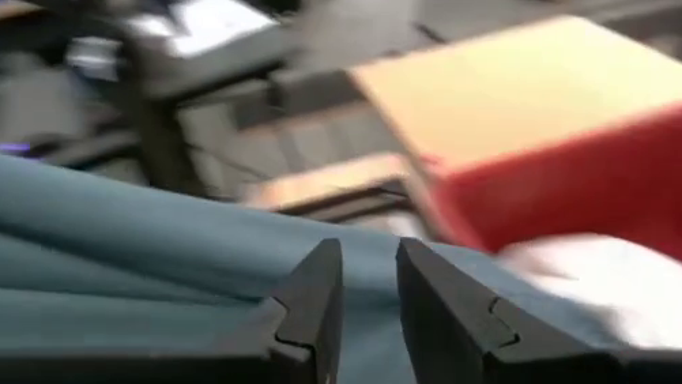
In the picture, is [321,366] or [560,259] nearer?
[321,366]

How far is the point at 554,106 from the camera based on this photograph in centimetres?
104.3

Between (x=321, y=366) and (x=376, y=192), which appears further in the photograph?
(x=376, y=192)

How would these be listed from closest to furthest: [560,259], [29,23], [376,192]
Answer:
[560,259] → [376,192] → [29,23]

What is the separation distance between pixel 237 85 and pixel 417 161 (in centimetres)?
48.0

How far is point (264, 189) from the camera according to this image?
0.919 m

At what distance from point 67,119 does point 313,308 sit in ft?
3.958

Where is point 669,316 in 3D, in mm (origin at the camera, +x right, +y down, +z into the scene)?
(369, 140, 506)

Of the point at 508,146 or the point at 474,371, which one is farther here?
the point at 508,146

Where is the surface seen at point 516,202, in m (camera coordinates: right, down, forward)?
(0.235, 0.013, 0.596)

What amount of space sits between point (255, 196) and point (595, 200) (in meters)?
0.601

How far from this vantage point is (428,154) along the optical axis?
37.02 inches

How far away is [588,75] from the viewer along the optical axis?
1.139m

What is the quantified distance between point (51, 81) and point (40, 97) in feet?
0.320

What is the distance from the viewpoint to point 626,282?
541 mm

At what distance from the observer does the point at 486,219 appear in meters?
0.601

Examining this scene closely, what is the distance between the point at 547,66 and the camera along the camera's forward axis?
1192 mm

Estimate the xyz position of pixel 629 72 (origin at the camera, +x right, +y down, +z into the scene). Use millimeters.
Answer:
(737, -305, 1133)

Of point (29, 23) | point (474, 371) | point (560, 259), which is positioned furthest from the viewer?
point (29, 23)

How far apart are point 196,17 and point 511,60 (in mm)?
908

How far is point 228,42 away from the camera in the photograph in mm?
1144

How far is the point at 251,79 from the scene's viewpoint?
3.564 feet

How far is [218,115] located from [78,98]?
143.9 centimetres
